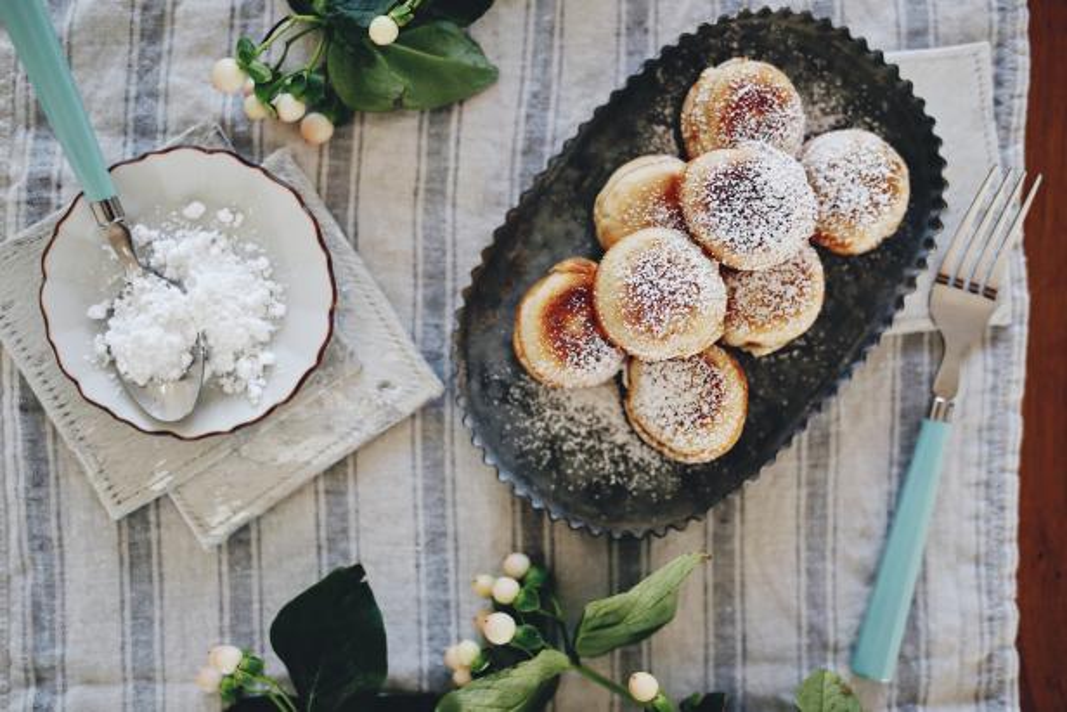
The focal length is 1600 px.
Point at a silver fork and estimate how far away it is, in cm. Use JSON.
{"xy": [960, 335], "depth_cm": 64.4}
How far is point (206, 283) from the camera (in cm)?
61.2
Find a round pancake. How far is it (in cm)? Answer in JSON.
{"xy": [659, 295], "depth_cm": 59.5}
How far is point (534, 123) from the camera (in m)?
0.653
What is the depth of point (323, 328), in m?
0.621
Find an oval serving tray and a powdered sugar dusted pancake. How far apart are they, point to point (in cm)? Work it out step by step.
Oval serving tray: at (782, 385), depth ≈ 63.1 cm
Powdered sugar dusted pancake: at (749, 205), depth ≈ 59.9 cm
Gap in the image plane ≈ 7.0 cm
Depth gap = 63.1 - 59.9 = 3.2 cm
Distance = √(gap in the image plane² + depth gap²) = √(7.0² + 3.2²) = 7.7 cm
